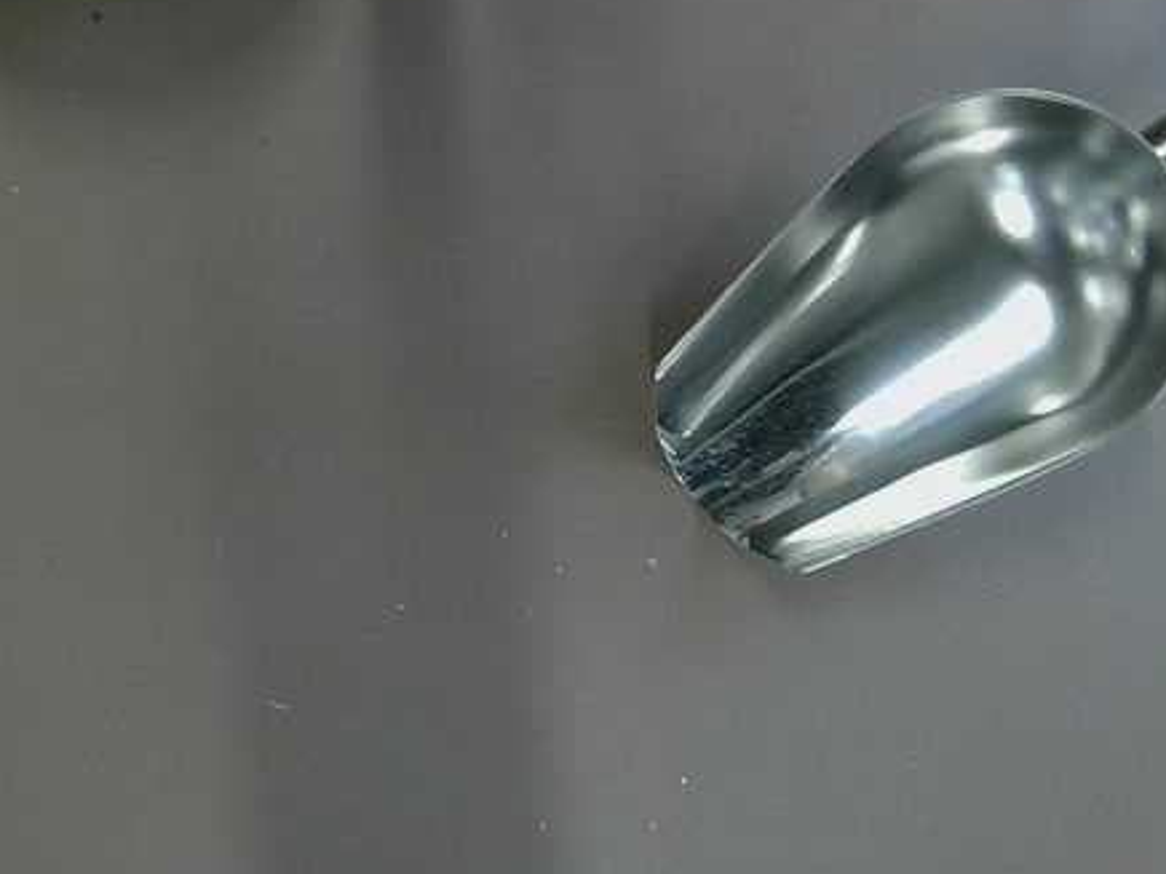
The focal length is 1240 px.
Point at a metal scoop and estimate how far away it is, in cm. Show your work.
Pixel: (972, 308)
Edges: (990, 95), (1130, 416)
Size in the image = √((1130 − 990)² + (416 − 95)²) = 350 px
Real size ≈ 8.9 cm
Distance from the camera = focal length × real size / size in the image = 1240 × 8.9 / 350 = 31.5 cm
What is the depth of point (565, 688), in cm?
36.0
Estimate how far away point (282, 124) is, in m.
0.371
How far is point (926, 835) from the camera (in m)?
0.350
